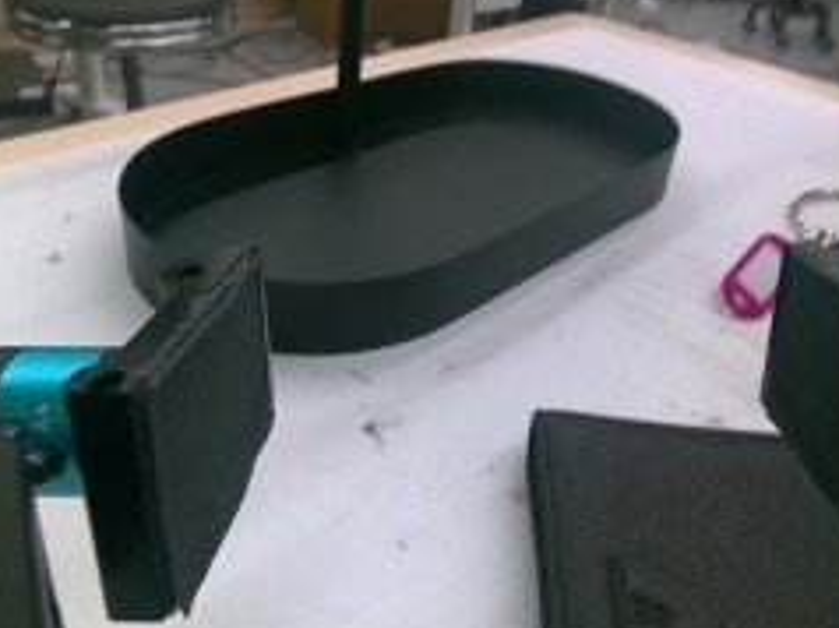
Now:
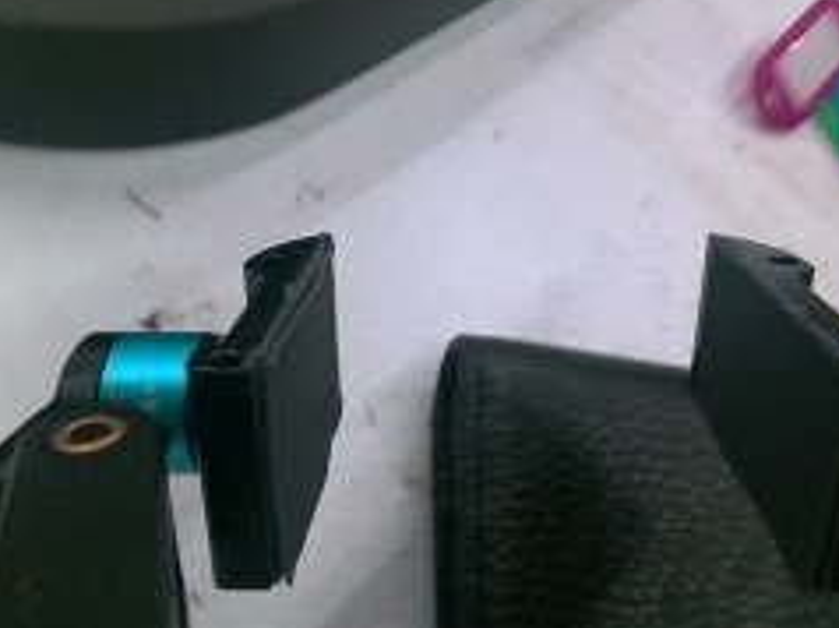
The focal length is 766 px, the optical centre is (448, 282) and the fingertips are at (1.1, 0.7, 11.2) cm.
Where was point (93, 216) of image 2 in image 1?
[334, 383]
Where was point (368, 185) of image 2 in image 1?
[481, 361]
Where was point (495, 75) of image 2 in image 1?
[553, 305]
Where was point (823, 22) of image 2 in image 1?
[765, 250]
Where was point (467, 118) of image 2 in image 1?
[538, 327]
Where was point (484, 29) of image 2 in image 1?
[544, 283]
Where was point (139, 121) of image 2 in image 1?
[350, 334]
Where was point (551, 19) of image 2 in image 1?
[587, 274]
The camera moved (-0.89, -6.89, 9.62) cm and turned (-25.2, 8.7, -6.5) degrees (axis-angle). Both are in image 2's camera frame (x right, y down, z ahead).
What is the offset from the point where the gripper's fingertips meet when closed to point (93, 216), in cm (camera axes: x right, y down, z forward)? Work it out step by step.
Match in image 1: (334, 383)
Lens distortion: small
With the camera's turn undone = (334, 383) rotated by (25.2, -8.7, 6.5) degrees = (210, 13)
Disparity in y = 13 - 216 = -203 px
Pixels from centre = 13 - 282 = -269 px
Depth = (focal length * move down - pixels from centre * move ahead) / disparity = (766 * (-6.89) - (-269) * 9.62) / (-203) = (-5277.74 - (-2587.78)) / (-203) = -2689.96 / (-203) = 13.3 cm
Right of the camera = (x - centre x) * depth / focal length = (93 - 448) * 13.3 / 766 = -6.2 cm
Down from the camera = (y - centre y) * depth / focal length = (216 - 282) * 13.3 / 766 = -1.1 cm
From the fingertips = (right, down, depth) - fingertips = (-6.2, -1.1, 13.3) - (1.1, 0.7, 11.2) = (-7.3, -1.8, 2.1) cm
Would closing now pinch that exact spot? no
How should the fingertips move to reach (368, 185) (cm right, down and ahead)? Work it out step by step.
Match in image 1: (481, 361)
Lens distortion: small
With the camera's turn undone = (481, 361) rotated by (25.2, -8.7, 6.5) degrees = (372, 10)
Disparity in y = 10 - 185 = -175 px
Pixels from centre = 10 - 282 = -272 px
Depth = (focal length * move down - pixels from centre * move ahead) / disparity = (766 * (-6.89) - (-272) * 9.62) / (-175) = (-5277.74 - (-2616.64)) / (-175) = -2661.1 / (-175) = 15.2 cm
Right of the camera = (x - centre x) * depth / focal length = (368 - 448) * 15.2 / 766 = -1.6 cm
Down from the camera = (y - centre y) * depth / focal length = (185 - 282) * 15.2 / 766 = -1.9 cm
From the fingertips = (right, down, depth) - fingertips = (-1.6, -1.9, 15.2) - (1.1, 0.7, 11.2) = (-2.7, -2.6, 4.0) cm
Would closing now pinch that exact spot? no
